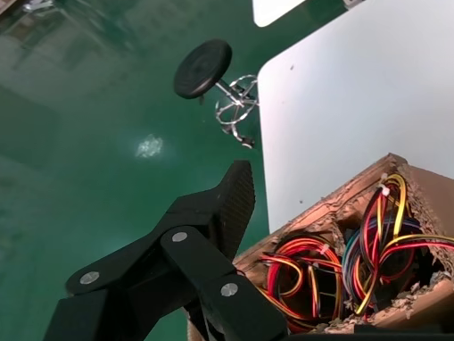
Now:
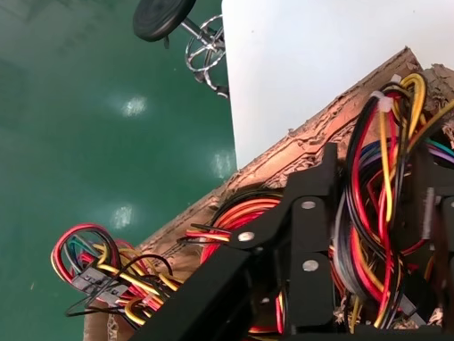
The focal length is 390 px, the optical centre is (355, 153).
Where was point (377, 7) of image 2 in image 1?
[384, 90]
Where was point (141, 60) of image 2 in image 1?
[169, 108]
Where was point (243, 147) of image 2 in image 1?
[273, 197]
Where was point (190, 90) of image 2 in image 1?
[213, 138]
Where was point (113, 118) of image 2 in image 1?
[140, 160]
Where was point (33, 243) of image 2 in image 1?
[54, 276]
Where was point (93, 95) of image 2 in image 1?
[122, 139]
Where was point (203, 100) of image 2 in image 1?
[224, 147]
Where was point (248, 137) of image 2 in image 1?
[277, 189]
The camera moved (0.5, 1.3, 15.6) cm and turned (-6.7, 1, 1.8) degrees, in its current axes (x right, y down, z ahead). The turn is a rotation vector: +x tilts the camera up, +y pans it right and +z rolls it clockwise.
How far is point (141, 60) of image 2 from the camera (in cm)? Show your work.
Same point in image 1: (169, 108)
Lens distortion: small
Corrected for the turn = (169, 108) rotated by (6.7, -1, -1.8) degrees = (155, 67)
Disparity in x = 155 - 141 = 14 px
Pixels from centre = 155 - 355 = -200 px
Depth = (focal length · move right - pixels from centre · move ahead) / disparity = (390 · 0.5 - (-200) · 15.6) / 14 = (195 - (-3120)) / 14 = 3315 / 14 = 236.8 cm
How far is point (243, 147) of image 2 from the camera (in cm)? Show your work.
Same point in image 1: (273, 197)
Lens distortion: small
Corrected for the turn = (273, 197) rotated by (6.7, -1, -1.8) degrees = (267, 154)
Disparity in x = 267 - 243 = 24 px
Pixels from centre = 267 - 355 = -88 px
Depth = (focal length · move right - pixels from centre · move ahead) / disparity = (390 · 0.5 - (-88) · 15.6) / 24 = (195 - (-1372.8)) / 24 = 1567.8 / 24 = 65.3 cm
